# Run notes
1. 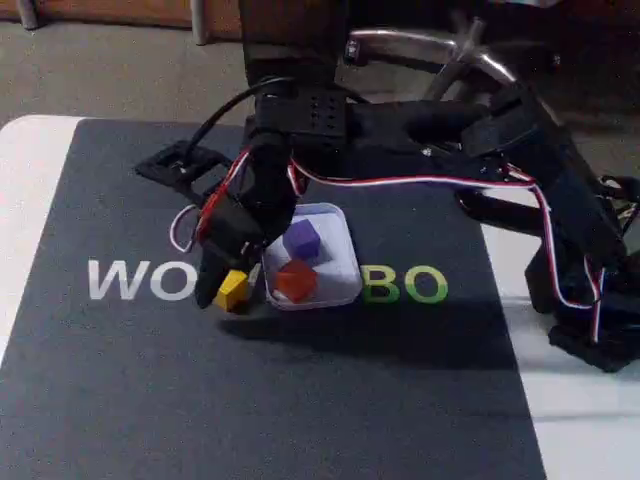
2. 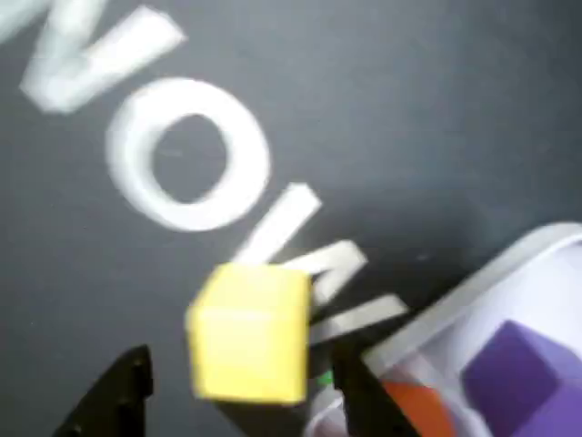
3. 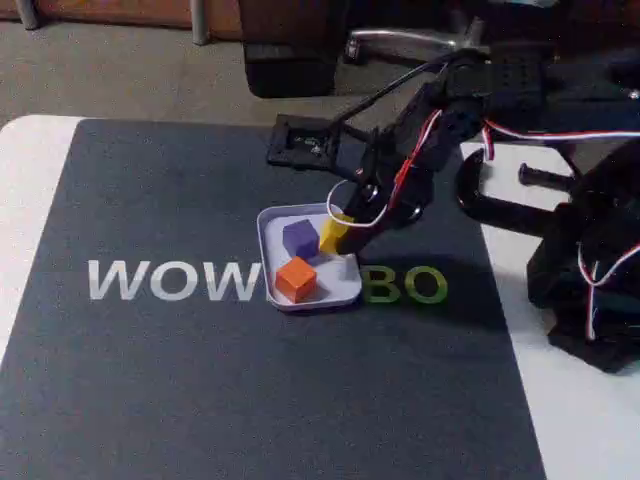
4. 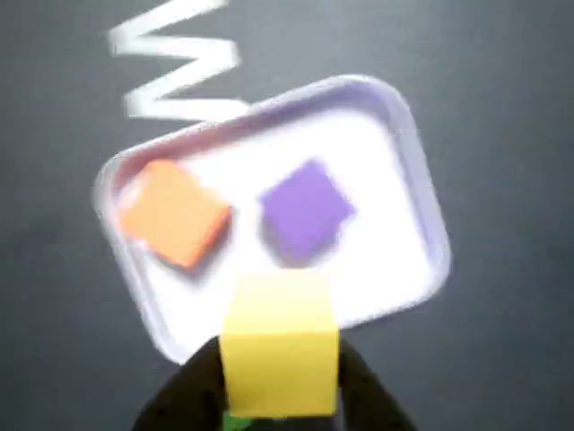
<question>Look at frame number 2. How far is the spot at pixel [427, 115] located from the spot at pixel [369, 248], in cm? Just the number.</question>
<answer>5.0</answer>
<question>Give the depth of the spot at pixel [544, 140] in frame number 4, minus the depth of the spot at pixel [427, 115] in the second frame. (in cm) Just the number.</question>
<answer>4.2</answer>
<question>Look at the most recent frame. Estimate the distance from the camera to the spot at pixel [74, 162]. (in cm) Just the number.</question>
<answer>14.8</answer>
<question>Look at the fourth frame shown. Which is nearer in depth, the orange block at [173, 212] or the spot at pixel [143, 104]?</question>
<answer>orange block at [173, 212]</answer>
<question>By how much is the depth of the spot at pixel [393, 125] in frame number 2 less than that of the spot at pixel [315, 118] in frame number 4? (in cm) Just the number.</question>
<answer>4.1</answer>
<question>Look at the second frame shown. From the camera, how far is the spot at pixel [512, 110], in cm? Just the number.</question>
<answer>10.1</answer>
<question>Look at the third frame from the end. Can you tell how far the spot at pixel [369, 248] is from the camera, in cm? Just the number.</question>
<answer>12.0</answer>
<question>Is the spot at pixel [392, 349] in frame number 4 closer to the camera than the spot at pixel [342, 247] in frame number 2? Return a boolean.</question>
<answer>False</answer>
